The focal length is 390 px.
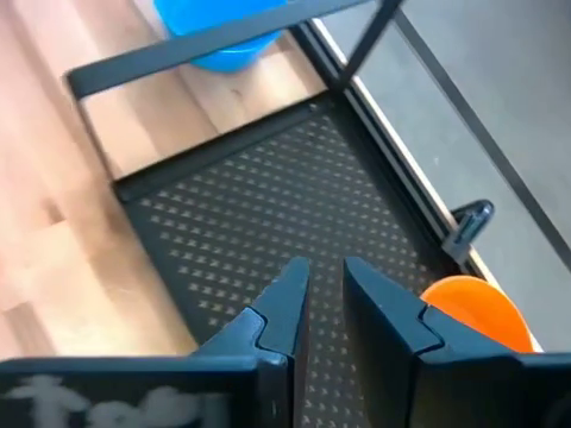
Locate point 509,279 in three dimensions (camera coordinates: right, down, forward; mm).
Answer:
(835, 245, 1400)

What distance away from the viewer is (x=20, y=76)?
32.9 centimetres

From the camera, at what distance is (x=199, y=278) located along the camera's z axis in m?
0.315

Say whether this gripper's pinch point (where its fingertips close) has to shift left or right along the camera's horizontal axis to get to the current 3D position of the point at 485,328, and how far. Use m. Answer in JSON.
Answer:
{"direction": "right", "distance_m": 0.165}

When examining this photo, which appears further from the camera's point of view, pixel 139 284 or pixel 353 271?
pixel 139 284

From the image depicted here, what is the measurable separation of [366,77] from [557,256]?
1.038 meters

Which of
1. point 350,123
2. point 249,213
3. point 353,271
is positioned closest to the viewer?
point 353,271

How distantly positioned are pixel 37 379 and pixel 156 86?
361mm

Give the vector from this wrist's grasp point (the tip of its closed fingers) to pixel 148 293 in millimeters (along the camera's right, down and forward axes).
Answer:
(-121, 44, 196)

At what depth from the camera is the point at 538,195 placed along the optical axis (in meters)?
1.558

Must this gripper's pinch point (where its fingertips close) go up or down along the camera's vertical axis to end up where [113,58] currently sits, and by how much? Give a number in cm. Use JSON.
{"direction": "up", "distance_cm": 9.3}

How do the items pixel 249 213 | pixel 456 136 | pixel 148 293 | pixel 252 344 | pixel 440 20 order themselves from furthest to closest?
pixel 440 20 → pixel 456 136 → pixel 249 213 → pixel 148 293 → pixel 252 344

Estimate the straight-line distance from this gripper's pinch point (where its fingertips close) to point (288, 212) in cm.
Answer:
24.3

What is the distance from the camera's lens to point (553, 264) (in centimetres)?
147.4

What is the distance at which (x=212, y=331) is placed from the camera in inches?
11.99

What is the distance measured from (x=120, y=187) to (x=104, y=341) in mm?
119

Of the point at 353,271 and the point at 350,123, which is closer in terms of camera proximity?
the point at 353,271

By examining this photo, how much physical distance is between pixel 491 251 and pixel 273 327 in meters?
1.564

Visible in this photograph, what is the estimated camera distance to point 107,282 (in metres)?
0.300

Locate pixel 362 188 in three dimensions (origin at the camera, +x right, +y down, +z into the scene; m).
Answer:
(0.075, -0.025, 0.376)

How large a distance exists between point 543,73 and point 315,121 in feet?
6.354

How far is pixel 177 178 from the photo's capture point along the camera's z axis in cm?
33.3

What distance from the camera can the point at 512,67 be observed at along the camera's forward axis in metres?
1.742

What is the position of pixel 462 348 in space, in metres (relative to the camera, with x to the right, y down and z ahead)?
(0.028, 0.021, 0.059)

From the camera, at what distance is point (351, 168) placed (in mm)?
379

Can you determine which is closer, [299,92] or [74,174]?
[74,174]

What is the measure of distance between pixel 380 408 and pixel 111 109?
338 mm
